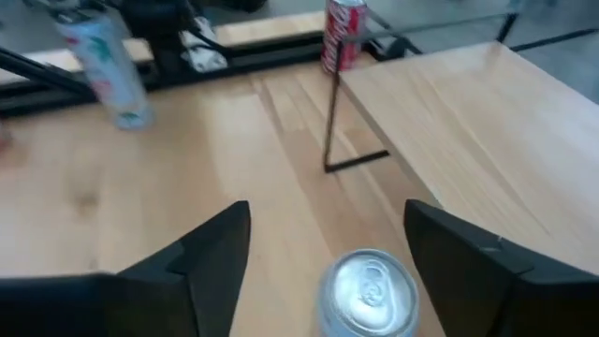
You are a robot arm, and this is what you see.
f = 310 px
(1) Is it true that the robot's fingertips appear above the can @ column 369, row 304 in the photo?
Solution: Yes.
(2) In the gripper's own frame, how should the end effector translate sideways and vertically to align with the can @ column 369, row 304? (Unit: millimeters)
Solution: It's 31mm to the right and 82mm down.
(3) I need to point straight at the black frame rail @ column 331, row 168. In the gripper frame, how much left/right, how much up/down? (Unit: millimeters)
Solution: Shift 33mm to the right and 84mm down.
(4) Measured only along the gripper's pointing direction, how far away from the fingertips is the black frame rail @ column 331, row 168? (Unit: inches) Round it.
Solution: Estimated 11in.
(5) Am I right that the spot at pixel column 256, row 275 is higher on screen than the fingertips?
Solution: No.
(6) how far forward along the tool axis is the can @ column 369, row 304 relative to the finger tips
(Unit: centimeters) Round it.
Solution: Roughly 4cm ahead of the tips.
